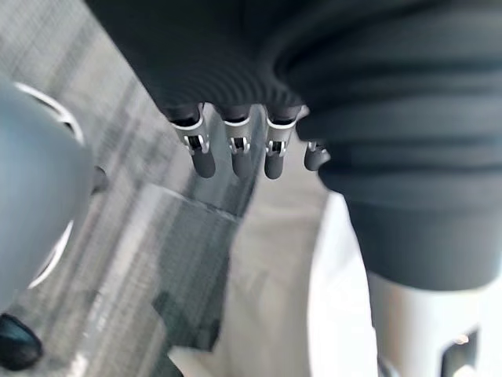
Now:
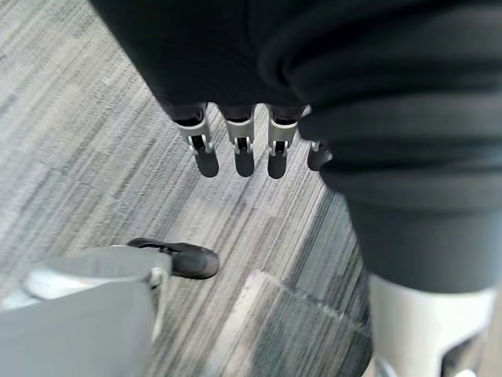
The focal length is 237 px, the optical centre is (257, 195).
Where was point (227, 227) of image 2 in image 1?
[114, 141]
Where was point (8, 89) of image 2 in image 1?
out of view
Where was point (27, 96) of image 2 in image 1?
out of view
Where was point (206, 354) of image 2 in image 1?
[105, 266]
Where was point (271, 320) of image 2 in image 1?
[173, 227]
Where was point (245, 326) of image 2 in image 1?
[146, 234]
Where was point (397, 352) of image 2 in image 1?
on the gripper
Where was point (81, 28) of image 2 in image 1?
out of view
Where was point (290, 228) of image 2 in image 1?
hidden
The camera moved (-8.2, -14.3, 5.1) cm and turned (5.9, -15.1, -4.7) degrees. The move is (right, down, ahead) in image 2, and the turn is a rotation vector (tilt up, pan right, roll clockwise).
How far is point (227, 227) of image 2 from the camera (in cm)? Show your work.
In image 1: (114, 141)
Lens distortion: small
With the camera's turn undone = (114, 141) rotated by (-5.9, 15.1, 4.7) degrees = (194, 163)
Parallax in y = 163 - 227 = -64 px
Pixels from centre = 163 - 195 = -32 px
Depth = (focal length × move down - pixels from centre × move ahead) / parallax = (237 × (-14.3) - (-32) × 5.1) / (-64) = (-3389.1 - (-163.2)) / (-64) = -3225.9 / (-64) = 50.4 cm
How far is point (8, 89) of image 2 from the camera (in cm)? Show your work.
In image 1: out of view, so can't triangulate
Estimated depth ≈ 47.6 cm
